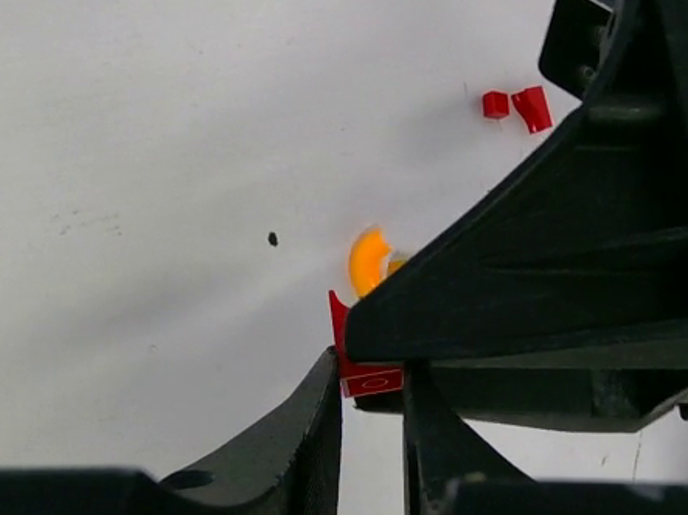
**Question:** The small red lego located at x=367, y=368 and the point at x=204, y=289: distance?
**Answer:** 19.5 cm

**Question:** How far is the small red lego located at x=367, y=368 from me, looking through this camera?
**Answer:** 13.5 cm

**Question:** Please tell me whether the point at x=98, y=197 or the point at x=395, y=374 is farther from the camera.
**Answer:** The point at x=98, y=197

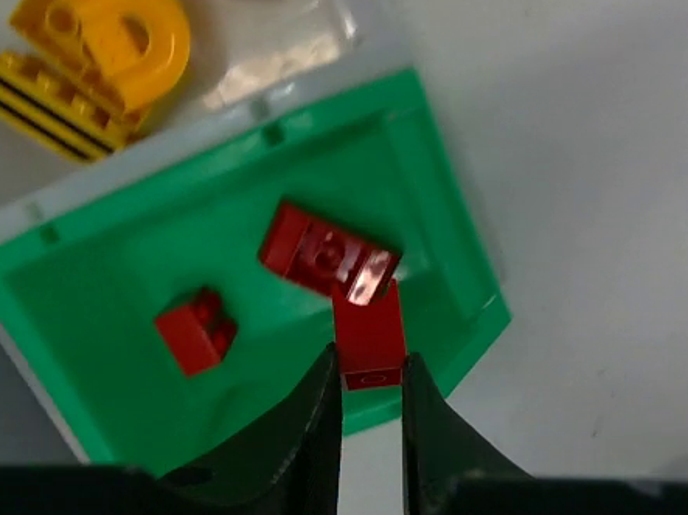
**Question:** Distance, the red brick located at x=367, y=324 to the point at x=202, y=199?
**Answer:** 17.3 cm

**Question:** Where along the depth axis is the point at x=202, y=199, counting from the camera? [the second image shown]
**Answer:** 29.6 cm

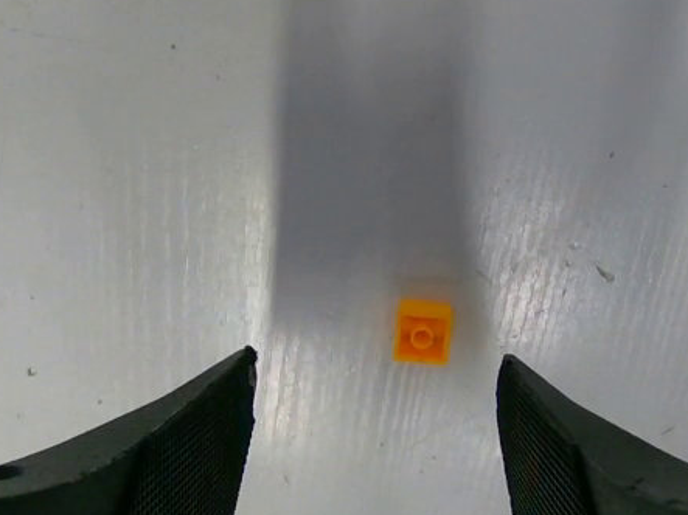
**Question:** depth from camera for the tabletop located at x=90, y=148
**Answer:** 17.7 cm

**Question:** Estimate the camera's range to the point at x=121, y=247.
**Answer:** 18.4 cm

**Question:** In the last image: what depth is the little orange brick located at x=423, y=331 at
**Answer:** 17.6 cm

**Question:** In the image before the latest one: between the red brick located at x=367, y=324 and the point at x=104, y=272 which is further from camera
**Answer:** The point at x=104, y=272

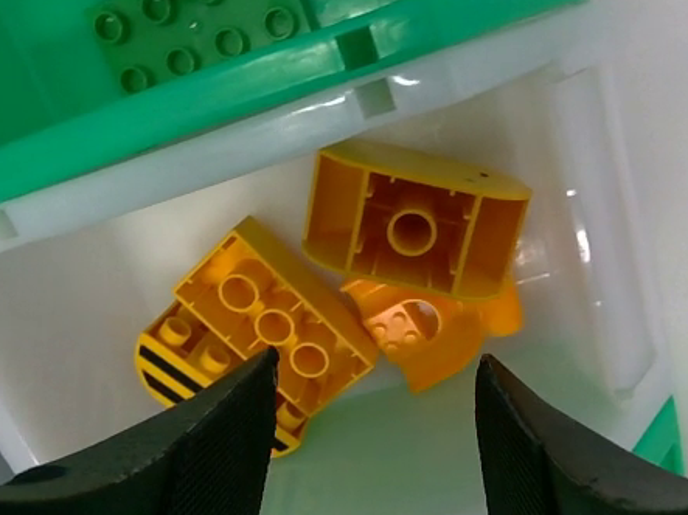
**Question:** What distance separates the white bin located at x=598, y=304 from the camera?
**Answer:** 16.3 cm

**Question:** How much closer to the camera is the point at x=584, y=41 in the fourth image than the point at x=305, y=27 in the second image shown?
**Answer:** 12.6 cm

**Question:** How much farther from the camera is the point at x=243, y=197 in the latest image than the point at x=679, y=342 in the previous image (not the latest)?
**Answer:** 3.7 cm

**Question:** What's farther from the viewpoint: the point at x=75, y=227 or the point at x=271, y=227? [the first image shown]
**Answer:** The point at x=271, y=227

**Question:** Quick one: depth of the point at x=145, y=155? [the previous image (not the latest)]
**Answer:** 17.6 cm

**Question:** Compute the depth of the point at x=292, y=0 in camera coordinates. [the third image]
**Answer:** 16.2 cm

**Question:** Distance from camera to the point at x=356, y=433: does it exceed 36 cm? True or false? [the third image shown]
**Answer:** False

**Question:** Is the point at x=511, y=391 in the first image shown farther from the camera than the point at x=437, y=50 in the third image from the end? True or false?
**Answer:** False

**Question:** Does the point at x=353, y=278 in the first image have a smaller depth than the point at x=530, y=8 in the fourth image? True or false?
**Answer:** False

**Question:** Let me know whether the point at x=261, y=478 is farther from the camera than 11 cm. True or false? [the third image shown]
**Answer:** True

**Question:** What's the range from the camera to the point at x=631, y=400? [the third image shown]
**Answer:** 18.1 cm

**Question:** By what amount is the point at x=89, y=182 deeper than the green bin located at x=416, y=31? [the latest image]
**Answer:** 2.0 cm

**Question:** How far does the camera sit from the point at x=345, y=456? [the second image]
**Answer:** 33.4 cm

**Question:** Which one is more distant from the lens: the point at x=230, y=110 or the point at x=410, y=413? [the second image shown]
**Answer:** The point at x=230, y=110

